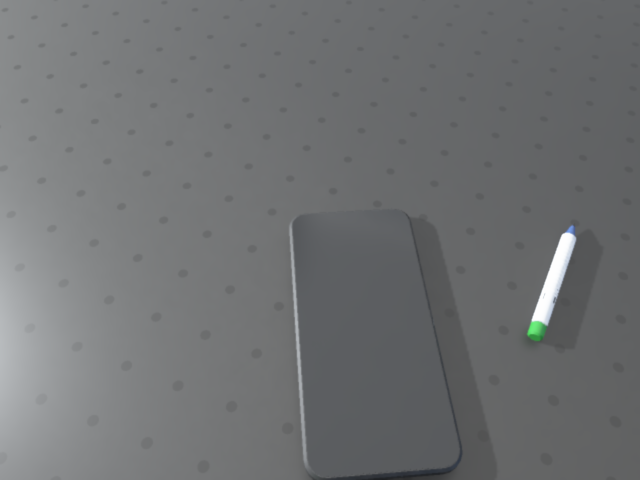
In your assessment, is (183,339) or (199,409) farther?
(183,339)

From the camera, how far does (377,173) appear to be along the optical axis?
0.371m

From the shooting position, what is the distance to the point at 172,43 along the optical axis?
0.452 metres

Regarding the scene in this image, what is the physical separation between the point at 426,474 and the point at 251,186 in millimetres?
206

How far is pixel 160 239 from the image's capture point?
336mm

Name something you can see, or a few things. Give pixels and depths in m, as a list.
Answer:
- pen (552, 285): 0.311 m

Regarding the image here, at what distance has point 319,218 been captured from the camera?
0.337 meters

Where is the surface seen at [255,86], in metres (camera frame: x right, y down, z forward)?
(-0.050, -0.120, 0.422)

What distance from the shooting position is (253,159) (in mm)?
377

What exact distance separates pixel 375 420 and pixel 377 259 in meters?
0.095

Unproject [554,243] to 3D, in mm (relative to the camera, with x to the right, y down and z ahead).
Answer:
(147, 2, 339)

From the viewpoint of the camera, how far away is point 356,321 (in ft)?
0.972

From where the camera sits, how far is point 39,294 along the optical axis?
312mm

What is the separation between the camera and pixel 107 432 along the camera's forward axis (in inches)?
10.55

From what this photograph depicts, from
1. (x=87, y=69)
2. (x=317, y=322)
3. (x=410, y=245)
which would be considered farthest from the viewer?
(x=87, y=69)

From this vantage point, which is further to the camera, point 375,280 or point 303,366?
point 375,280

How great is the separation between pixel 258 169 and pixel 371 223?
3.58 inches

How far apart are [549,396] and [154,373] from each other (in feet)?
0.683
